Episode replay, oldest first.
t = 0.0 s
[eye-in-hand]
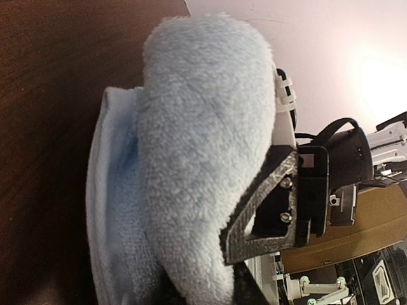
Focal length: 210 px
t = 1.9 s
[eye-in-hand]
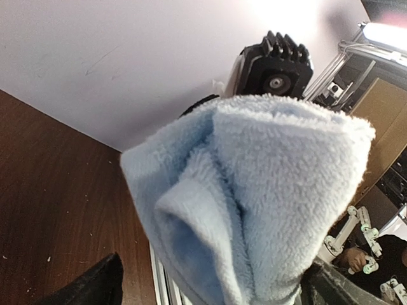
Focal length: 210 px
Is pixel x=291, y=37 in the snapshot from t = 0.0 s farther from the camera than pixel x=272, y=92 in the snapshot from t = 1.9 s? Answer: Yes
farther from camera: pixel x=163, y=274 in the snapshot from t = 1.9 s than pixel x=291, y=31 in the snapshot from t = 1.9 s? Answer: No
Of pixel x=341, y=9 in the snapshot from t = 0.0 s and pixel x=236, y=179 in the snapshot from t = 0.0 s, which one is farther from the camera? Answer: Pixel x=341, y=9 in the snapshot from t = 0.0 s
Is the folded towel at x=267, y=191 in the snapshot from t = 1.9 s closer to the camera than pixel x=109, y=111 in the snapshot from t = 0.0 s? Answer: Yes
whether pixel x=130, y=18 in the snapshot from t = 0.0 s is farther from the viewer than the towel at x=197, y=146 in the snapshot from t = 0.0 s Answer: Yes
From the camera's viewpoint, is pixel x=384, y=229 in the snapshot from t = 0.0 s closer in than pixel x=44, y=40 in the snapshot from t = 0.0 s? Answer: No
